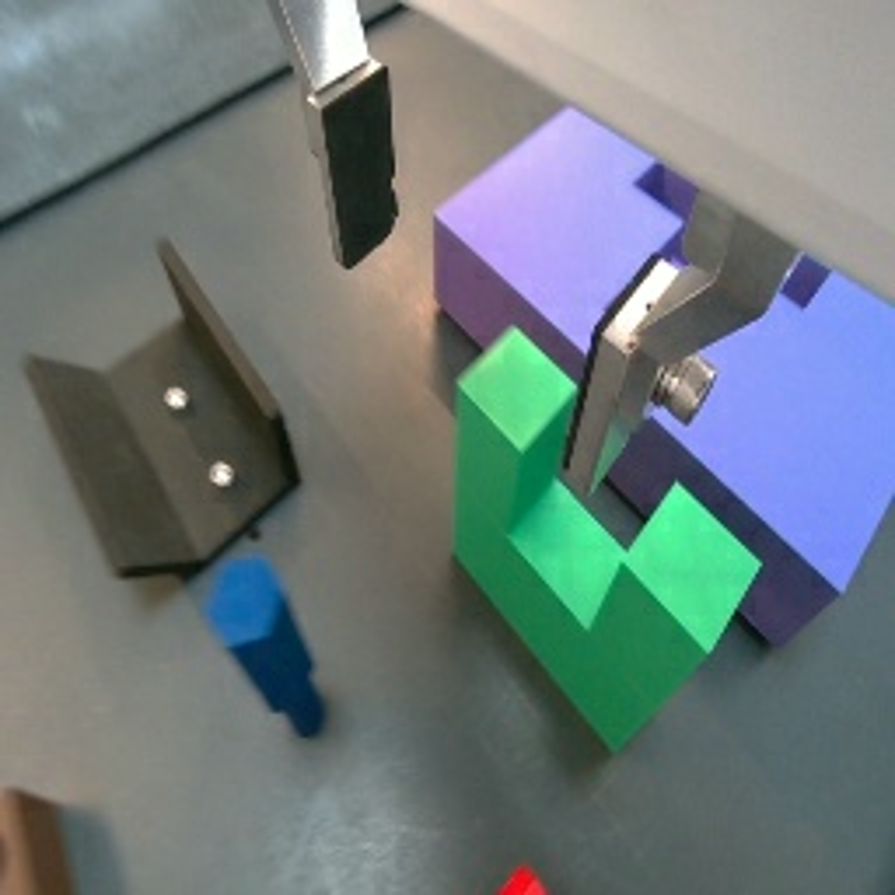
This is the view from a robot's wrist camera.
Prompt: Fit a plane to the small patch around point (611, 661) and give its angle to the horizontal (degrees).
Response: 90°

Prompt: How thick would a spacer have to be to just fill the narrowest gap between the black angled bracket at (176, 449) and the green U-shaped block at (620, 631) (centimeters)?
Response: 8.4 cm

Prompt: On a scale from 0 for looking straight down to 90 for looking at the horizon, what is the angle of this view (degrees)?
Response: 34°

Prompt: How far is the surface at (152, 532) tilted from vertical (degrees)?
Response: 39°

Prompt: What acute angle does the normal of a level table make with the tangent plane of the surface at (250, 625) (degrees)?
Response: 88°

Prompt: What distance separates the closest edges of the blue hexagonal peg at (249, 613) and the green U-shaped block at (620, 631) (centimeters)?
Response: 7.4 cm

